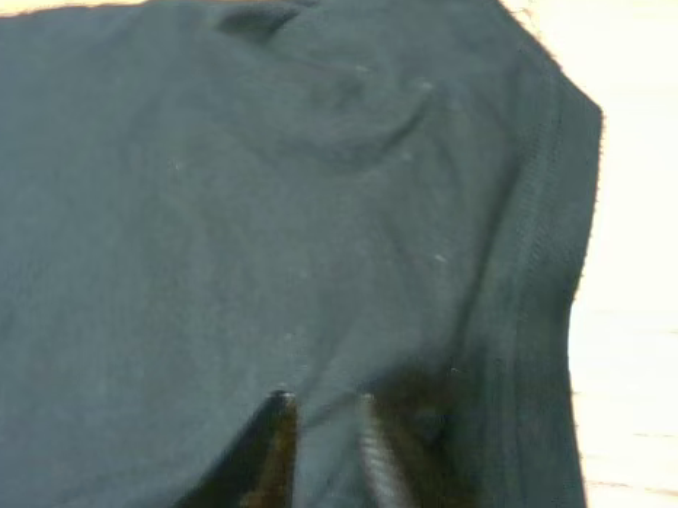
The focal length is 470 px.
I need to know whether the black fabric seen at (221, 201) is less than 270 mm from the hand's fingertips. Return a boolean. Answer: True
